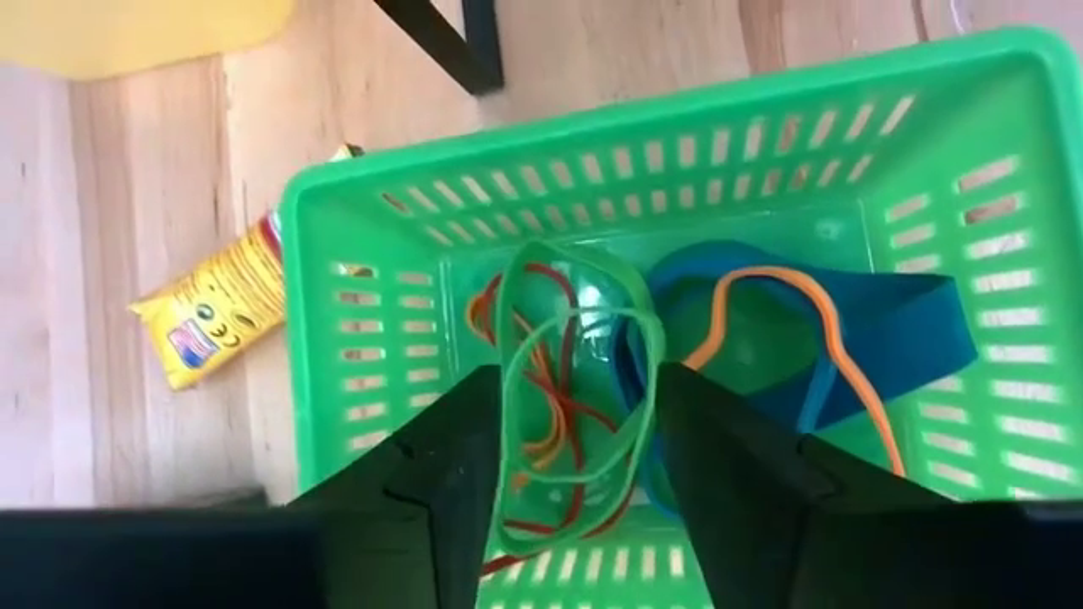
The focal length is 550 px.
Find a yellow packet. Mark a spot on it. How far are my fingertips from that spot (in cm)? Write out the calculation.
Where the fingertips would meet: pixel (592, 399), depth ≈ 10.9 cm
Yellow packet: pixel (215, 310), depth ≈ 17.0 cm
Ahead = object depth − fingertip depth = 17.0 − 10.9 = 6.1 cm
Right of the fingertips ≈ -11.1 cm
Down from the fingertips ≈ -1.7 cm
Distance = √(ahead² + right² + down²) = √(6.1² + (-11.1)² + (-1.7)²) = 12.8 cm
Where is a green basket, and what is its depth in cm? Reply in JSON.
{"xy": [885, 161], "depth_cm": 13.0}
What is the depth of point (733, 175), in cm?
13.3
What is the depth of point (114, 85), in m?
0.213
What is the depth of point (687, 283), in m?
0.148
